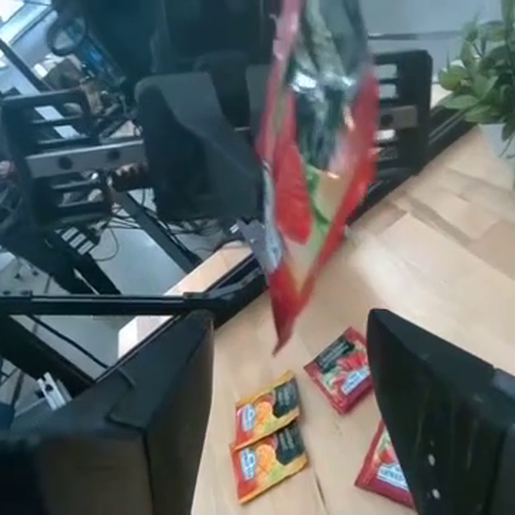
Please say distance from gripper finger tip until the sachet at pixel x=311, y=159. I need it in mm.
Something like 44 mm.
